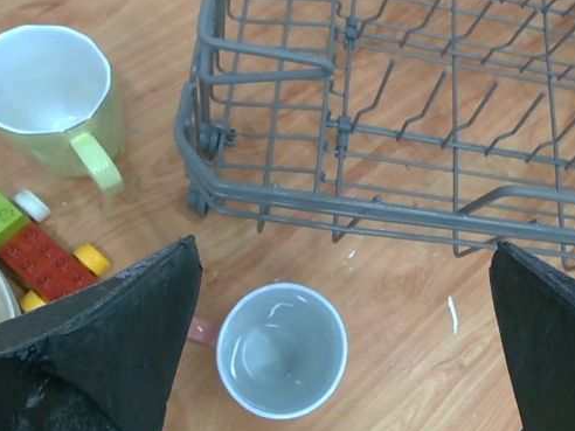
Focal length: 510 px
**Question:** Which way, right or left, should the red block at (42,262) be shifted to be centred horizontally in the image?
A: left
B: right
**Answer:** B

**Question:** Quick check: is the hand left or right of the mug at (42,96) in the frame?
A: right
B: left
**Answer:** A

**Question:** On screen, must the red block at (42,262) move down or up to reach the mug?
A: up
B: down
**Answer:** A

